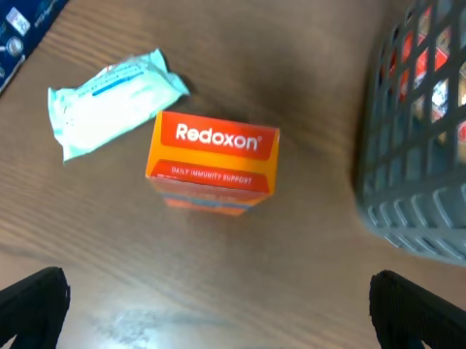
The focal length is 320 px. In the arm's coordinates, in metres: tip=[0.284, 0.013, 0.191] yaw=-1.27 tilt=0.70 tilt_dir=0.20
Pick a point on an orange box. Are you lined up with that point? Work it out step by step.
Orange box: pixel (212, 165)
Where the gripper would land, going straight down: (199, 262)
Gap right in the picture ≈ 0.001 m
Gap up in the picture ≈ 0.055 m
Picture right, in the arm's axes = (cos(yaw), sin(yaw)) = (cos(-1.27), sin(-1.27)) = (0.296, -0.955)
Picture up, in the arm's axes = (-sin(yaw), cos(yaw)) = (0.955, 0.296)
Move = gap right × picture right + gap up × picture up = 0.001 × (0.296, -0.955) + 0.055 × (0.955, 0.296) = (0.053, 0.015) m
New position = tip + move = (0.284, 0.013) + (0.053, 0.015) = (0.337, 0.028) m
Distance to move = √(0.053² + 0.015²) = 0.055 m
Lined up (within 0.02 m)? 0.055 ≥ 0.02, so no
